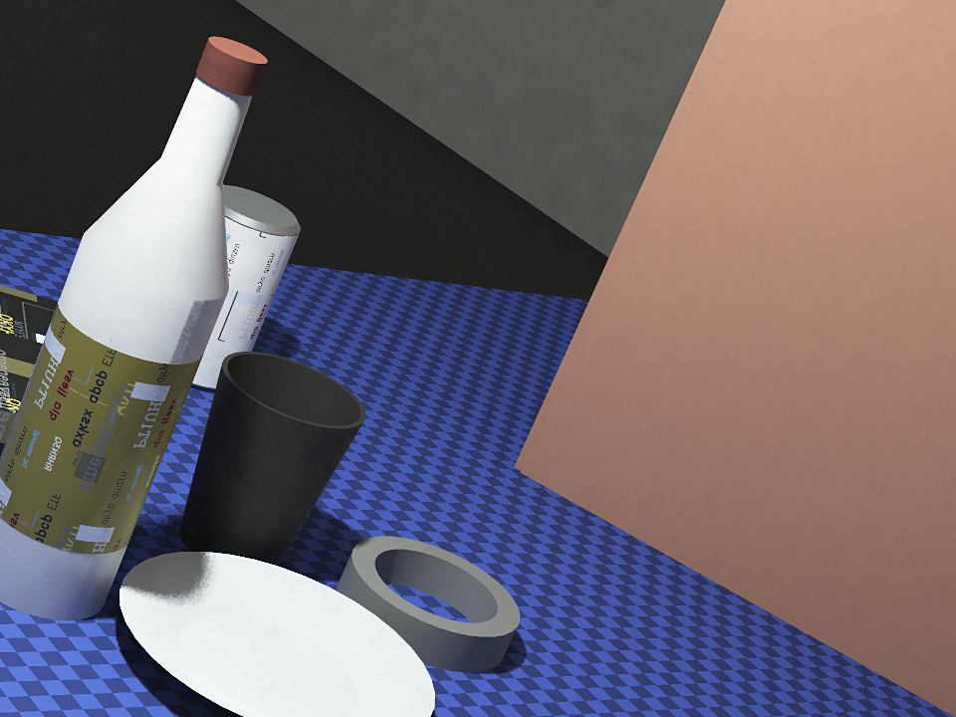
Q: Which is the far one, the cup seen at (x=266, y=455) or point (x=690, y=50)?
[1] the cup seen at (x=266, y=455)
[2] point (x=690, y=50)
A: 2
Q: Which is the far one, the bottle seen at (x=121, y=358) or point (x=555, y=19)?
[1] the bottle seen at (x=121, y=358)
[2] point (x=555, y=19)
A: 2
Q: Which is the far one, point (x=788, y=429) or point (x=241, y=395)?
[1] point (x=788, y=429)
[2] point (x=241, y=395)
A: 1
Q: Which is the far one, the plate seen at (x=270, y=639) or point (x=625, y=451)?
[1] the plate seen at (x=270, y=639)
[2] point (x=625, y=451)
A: 2
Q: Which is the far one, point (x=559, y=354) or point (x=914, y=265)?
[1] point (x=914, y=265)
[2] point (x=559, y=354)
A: 2
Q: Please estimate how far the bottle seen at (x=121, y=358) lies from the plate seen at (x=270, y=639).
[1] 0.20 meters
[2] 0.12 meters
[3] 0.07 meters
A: 1
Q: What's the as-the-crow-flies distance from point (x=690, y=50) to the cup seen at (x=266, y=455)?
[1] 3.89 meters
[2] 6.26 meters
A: 1
